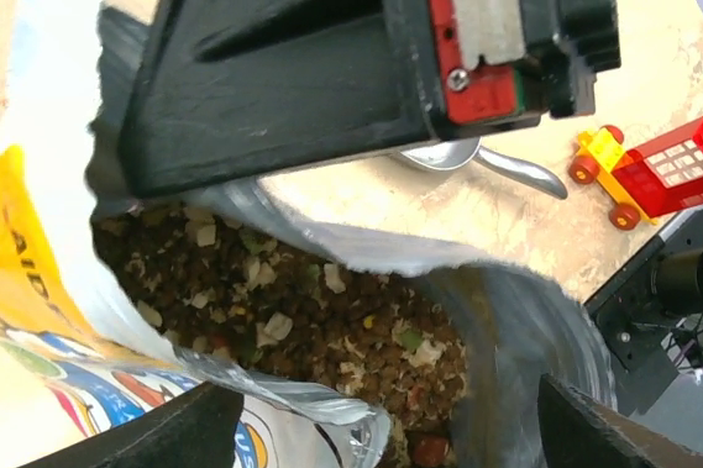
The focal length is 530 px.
**Question:** Which side of the frame should the arm head for if it wants to touch the bag @ (73,68): left or right?
**Answer:** left

**Question:** Turn this picture through a half turn: is the bag @ (73,68) then on the right or left of it?
**Answer:** right

